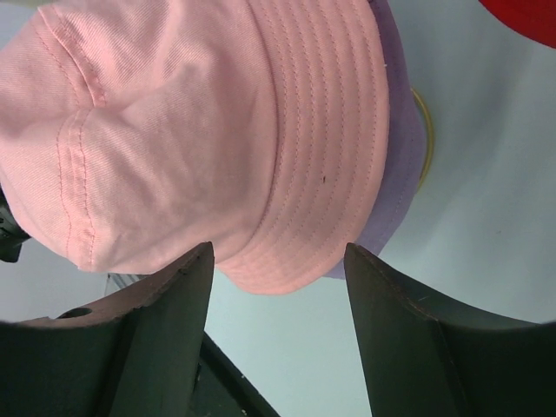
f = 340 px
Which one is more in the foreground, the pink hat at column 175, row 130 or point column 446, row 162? pink hat at column 175, row 130
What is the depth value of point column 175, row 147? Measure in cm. 14.5
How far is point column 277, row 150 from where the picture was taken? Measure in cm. 16.5
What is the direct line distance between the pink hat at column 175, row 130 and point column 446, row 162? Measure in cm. 21.6
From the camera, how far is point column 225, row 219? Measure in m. 0.171
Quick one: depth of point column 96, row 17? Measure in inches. 5.7
